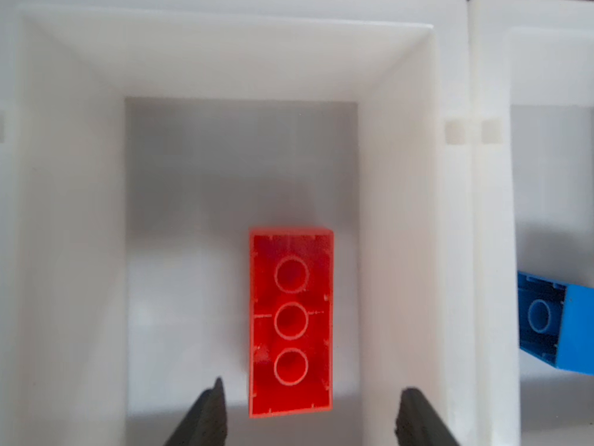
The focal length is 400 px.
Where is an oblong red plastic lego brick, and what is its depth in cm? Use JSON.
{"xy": [292, 252], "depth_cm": 14.9}
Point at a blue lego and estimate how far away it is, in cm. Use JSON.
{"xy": [582, 326], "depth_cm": 15.8}
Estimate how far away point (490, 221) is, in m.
0.105
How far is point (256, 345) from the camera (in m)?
0.148
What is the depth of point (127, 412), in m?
0.161
